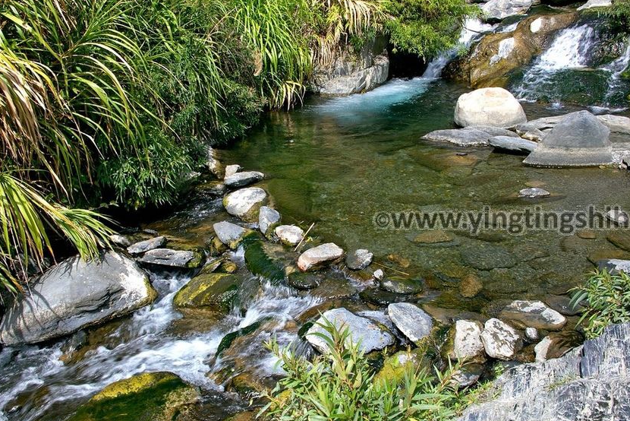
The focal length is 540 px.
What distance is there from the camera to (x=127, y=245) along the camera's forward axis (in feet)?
16.4

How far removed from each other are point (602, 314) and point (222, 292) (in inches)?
107

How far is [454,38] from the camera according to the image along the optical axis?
1080cm

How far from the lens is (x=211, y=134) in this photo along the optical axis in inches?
281

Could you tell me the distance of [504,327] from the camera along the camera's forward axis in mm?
3495

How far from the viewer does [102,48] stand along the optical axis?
15.5 feet

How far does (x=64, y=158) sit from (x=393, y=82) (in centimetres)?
814

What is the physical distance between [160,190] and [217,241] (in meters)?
0.78

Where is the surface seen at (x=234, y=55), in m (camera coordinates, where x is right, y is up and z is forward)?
(-1.10, 2.13, 7.37)

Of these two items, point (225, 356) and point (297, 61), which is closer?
point (225, 356)

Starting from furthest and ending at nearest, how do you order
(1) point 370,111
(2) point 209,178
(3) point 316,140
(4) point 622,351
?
(1) point 370,111
(3) point 316,140
(2) point 209,178
(4) point 622,351

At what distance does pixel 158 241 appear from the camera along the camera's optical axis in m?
5.01

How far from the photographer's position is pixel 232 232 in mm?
5117

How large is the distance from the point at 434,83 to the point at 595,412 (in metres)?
9.53

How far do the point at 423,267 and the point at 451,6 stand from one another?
7678 mm

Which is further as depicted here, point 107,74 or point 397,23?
point 397,23

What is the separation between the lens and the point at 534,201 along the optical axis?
5.46 m

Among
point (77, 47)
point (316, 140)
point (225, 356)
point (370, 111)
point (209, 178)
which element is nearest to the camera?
point (225, 356)

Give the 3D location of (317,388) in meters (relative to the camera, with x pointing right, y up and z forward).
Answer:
(0.01, -0.74, 2.23)

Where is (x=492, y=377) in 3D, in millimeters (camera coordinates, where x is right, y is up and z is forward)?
(1055, -992, 3214)

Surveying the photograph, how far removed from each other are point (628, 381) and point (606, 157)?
16.2 ft

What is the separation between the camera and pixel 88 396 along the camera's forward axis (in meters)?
3.51

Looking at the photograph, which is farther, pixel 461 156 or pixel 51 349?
pixel 461 156
